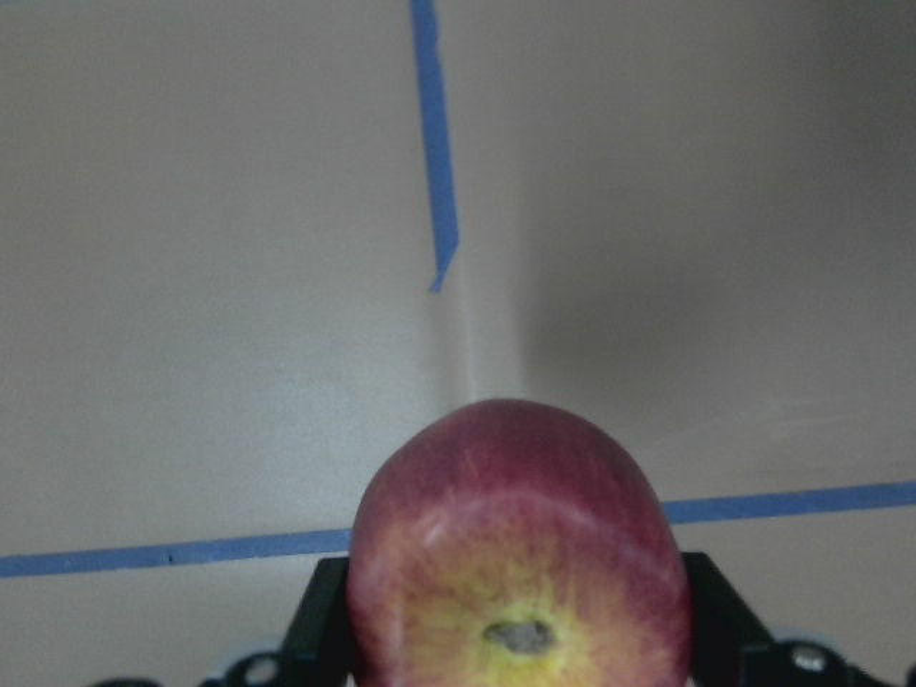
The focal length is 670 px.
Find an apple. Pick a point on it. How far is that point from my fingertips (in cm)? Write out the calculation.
Where the fingertips would meet: at (509, 583), depth ≈ 16.0 cm
Apple: at (517, 561), depth ≈ 12.3 cm
Forward = object depth − fingertip depth = 12.3 − 16.0 = -3.7 cm
Right of the fingertips ≈ -0.1 cm
Down from the fingertips ≈ -1.7 cm
Total distance = √(forward² + right² + down²) = √((-3.7)² + (-0.1)² + (-1.7)²) = 4.1 cm
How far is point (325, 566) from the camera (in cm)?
14.8
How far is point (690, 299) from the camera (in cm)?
25.4
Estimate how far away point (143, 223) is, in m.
0.270
